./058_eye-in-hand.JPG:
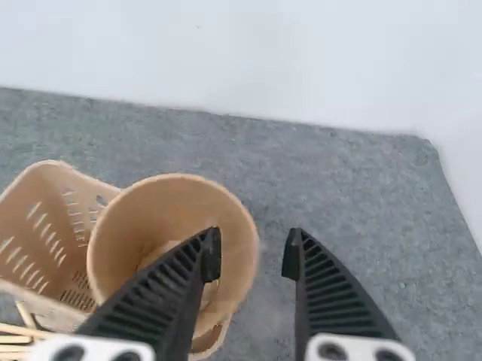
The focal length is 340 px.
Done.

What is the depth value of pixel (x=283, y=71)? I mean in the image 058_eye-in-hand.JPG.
About 42.5 centimetres.
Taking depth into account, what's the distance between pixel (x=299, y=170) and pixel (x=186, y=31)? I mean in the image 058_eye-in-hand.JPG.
About 21.9 centimetres.
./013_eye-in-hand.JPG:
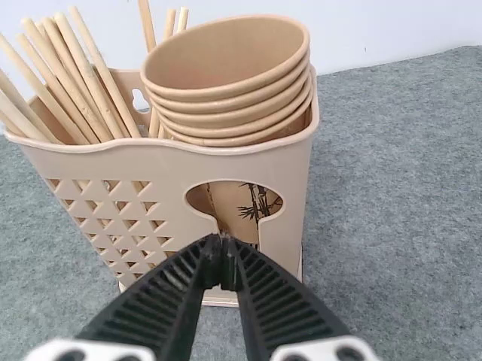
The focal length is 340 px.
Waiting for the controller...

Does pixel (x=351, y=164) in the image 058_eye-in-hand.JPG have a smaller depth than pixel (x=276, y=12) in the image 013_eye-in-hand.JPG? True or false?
False.
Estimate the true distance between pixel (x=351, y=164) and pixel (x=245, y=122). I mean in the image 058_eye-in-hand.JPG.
About 15.8 centimetres.
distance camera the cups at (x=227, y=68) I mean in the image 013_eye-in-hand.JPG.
About 17.7 centimetres.
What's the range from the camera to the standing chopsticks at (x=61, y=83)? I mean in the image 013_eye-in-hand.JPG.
About 17.4 centimetres.
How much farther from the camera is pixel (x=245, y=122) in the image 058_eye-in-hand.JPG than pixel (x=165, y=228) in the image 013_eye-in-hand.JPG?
29.0 centimetres.
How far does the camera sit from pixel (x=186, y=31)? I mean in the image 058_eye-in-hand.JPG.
About 37.5 centimetres.
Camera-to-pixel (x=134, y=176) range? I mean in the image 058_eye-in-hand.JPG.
About 40.4 centimetres.
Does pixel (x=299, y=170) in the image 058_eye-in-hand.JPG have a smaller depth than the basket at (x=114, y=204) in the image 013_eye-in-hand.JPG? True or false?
False.
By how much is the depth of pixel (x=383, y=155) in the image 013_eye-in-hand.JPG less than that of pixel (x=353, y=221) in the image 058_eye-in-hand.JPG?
11.2 centimetres.
